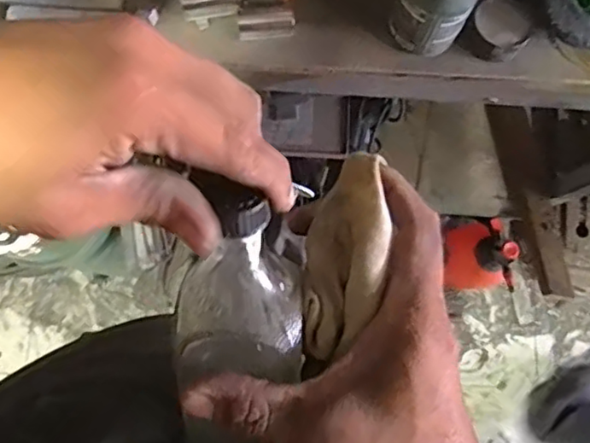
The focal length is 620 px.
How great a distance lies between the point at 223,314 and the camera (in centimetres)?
28.9

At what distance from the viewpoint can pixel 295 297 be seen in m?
0.30

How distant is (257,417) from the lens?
0.936 ft

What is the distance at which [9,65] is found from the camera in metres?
0.21

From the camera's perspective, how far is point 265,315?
0.930ft

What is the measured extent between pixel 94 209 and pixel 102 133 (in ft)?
0.12

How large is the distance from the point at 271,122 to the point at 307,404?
2.043 ft

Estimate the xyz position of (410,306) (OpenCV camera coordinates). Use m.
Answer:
(0.053, 0.038, 0.289)

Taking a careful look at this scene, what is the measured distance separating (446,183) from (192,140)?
1.07 m

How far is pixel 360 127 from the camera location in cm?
110.9

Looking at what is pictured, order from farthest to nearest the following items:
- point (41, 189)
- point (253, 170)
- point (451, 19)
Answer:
point (451, 19) > point (253, 170) > point (41, 189)

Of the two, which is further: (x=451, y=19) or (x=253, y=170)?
(x=451, y=19)

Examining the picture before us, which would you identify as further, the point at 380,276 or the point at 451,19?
the point at 451,19

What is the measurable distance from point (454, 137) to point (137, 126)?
43.79 inches

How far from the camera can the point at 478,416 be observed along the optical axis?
1.49 m

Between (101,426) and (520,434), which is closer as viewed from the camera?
(101,426)

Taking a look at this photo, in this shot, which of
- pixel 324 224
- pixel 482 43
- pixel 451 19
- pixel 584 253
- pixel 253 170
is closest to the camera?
pixel 253 170

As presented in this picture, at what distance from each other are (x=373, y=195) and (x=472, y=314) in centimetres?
130.1

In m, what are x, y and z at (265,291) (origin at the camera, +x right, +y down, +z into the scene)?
(-0.013, 0.031, 0.283)

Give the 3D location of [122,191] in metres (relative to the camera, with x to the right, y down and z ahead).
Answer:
(-0.068, -0.012, 0.247)

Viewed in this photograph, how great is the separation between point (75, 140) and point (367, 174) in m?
0.14

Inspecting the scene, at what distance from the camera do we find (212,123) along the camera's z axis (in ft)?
0.77

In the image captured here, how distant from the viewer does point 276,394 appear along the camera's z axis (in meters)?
0.29
